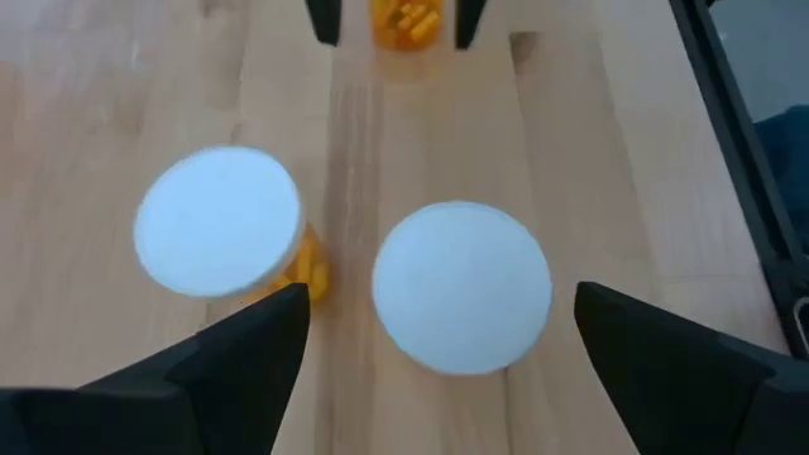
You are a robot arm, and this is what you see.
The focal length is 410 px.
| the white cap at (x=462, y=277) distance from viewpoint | 0.099 metres |
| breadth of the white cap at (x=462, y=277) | 0.042 metres |
